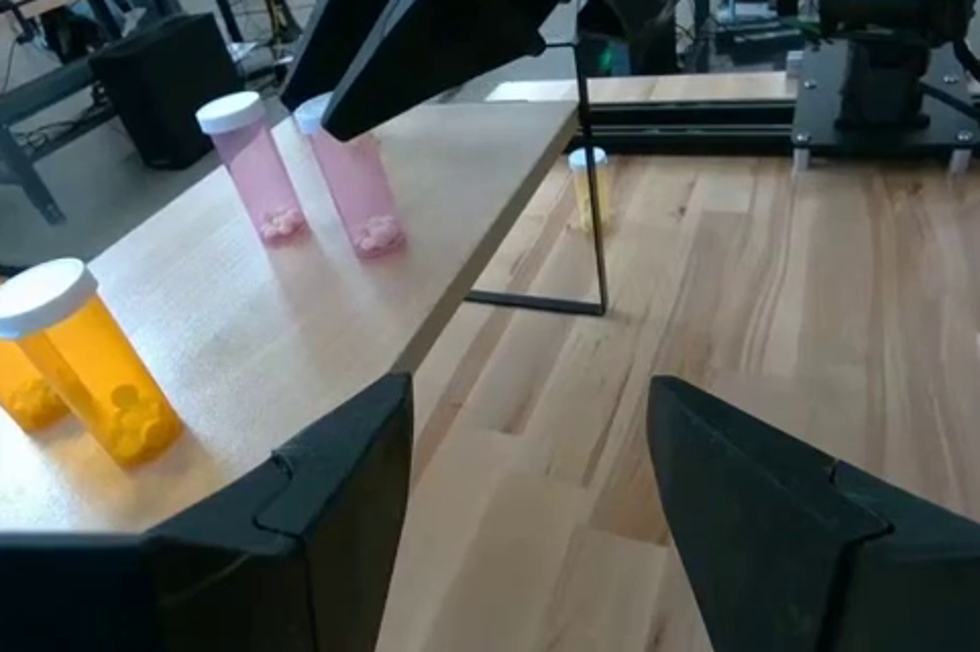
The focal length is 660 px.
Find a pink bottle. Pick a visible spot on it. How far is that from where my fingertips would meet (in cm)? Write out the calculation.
Where the fingertips would meet: pixel (544, 408), depth: about 11.0 cm
Pink bottle: pixel (349, 161), depth: about 25.0 cm
Forward = object depth - fingertip depth = 25.0 - 11.0 = 14.0 cm
Right of the fingertips: about -6.1 cm
Down from the fingertips: about -6.8 cm
Total distance = sqrt(forward^2 + right^2 + down^2) = sqrt(14.0^2 + (-6.1)^2 + (-6.8)^2) = 16.7 cm
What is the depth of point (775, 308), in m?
0.409
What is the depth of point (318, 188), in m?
0.329
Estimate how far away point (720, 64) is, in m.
2.345
